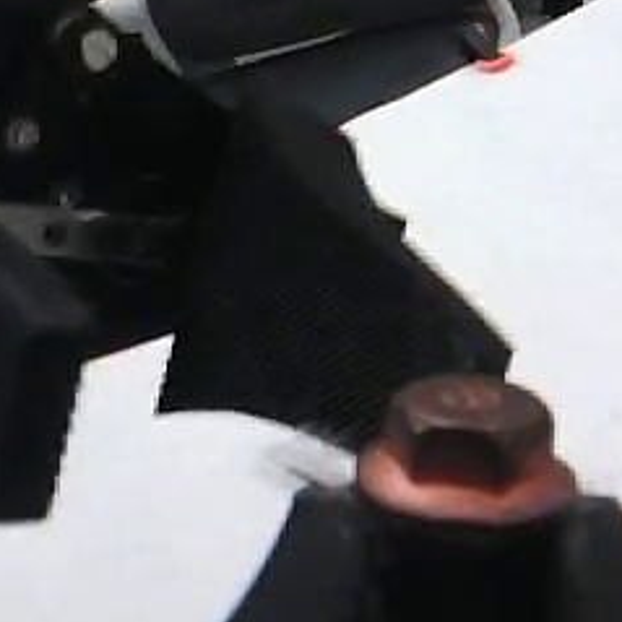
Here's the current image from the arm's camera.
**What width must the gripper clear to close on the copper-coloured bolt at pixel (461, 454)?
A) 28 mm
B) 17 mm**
B

